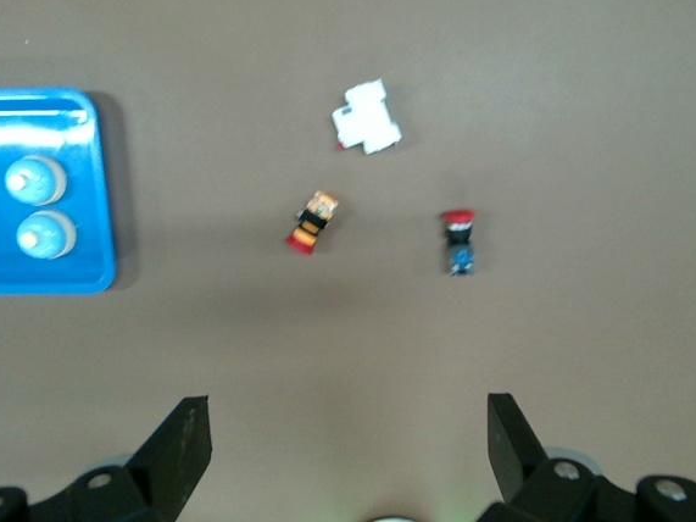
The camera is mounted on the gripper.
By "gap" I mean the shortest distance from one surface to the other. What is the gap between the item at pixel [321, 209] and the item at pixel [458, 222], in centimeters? 13.1 centimetres
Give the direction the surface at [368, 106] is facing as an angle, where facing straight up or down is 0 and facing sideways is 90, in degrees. 0°
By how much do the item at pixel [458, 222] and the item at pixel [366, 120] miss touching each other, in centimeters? 10.4 centimetres
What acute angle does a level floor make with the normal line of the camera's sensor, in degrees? 74°
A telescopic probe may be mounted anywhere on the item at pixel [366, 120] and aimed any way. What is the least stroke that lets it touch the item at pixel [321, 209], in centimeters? 6.1 centimetres
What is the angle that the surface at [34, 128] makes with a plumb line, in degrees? 90°
